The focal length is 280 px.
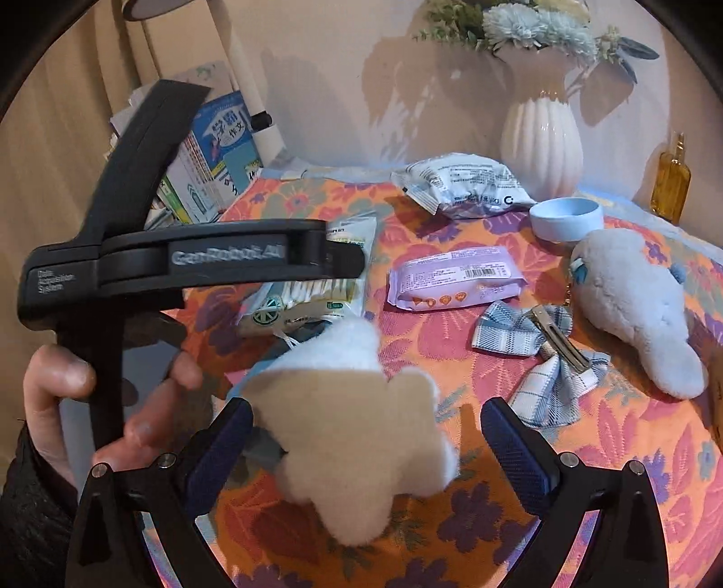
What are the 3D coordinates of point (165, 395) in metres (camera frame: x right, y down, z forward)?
(-0.089, 0.034, 0.097)

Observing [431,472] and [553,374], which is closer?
[431,472]

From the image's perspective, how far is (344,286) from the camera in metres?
0.181

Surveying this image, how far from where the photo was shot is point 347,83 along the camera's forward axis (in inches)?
11.89

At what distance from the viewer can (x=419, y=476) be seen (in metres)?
0.090

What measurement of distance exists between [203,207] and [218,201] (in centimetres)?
3.0

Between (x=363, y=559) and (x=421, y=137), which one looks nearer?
(x=363, y=559)

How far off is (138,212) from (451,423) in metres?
0.159

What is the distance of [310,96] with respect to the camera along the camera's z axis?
0.335 m

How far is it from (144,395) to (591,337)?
0.239 meters

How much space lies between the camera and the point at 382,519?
0.085m

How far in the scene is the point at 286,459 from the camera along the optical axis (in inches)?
3.95

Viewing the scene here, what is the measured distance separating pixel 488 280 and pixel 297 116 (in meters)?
0.439

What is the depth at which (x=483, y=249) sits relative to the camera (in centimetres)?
16.9

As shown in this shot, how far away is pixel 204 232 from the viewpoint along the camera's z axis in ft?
0.219

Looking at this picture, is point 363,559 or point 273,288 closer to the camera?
point 363,559

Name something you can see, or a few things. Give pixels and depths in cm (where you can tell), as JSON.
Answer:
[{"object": "pale blue plush", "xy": [633, 303]}, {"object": "white vase", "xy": [542, 145], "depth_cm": 17.3}, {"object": "white fluffy plush", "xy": [357, 415], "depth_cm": 10.0}, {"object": "grey-blue cloth", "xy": [293, 342]}, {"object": "blue ring bowl", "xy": [564, 218]}, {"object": "plaid bow clip", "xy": [542, 348], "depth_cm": 12.7}]

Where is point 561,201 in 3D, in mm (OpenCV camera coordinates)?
(176, -106, 188)
